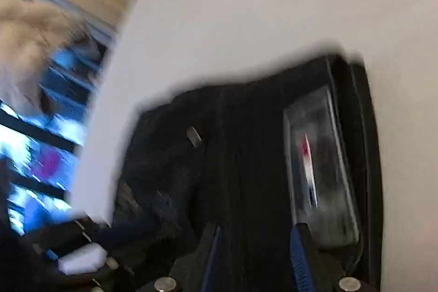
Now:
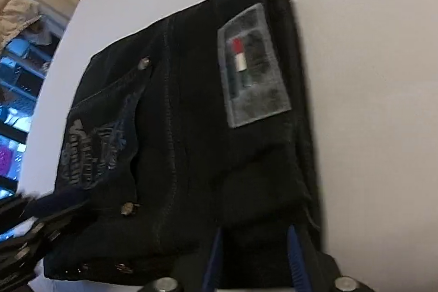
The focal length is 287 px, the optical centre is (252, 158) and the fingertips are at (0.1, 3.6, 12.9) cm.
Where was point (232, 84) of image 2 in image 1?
[298, 193]
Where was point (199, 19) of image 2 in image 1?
[260, 97]
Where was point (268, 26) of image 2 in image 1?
[338, 129]
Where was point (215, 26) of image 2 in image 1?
[279, 106]
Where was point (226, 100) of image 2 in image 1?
[292, 208]
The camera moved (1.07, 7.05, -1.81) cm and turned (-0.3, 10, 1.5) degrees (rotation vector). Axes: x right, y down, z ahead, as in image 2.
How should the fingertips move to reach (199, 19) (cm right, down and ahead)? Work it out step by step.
Match in image 1: (260, 97)
Lens distortion: too large to triangulate
Depth ~ 20.9 cm
Right of the camera ~ -4.3 cm
Down from the camera ~ -11.1 cm
From the fingertips = (right, down, depth) - fingertips = (-4.3, -11.1, 20.9) - (0.1, 3.6, 12.9) = (-4.4, -14.7, 8.0) cm
Between the fingers? no
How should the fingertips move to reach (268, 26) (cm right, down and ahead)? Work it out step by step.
Match in image 1: (338, 129)
Lens distortion: too large to triangulate
Depth ~ 17.8 cm
Right of the camera ~ 1.1 cm
Down from the camera ~ -8.8 cm
From the fingertips = (right, down, depth) - fingertips = (1.1, -8.8, 17.8) - (0.1, 3.6, 12.9) = (1.0, -12.4, 4.9) cm
Between the fingers? no
